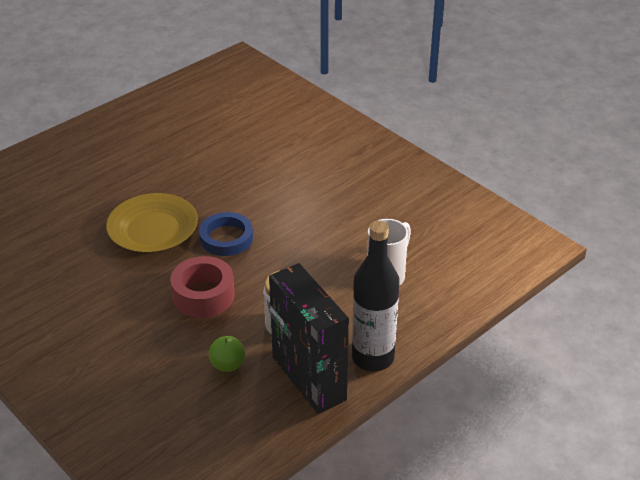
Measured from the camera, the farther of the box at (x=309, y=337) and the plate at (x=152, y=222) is the plate.
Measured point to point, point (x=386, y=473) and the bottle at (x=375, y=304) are 0.8 m apart.
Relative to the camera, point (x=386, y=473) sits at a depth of 2.4 m.
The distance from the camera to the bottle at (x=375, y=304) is 1.7 m.
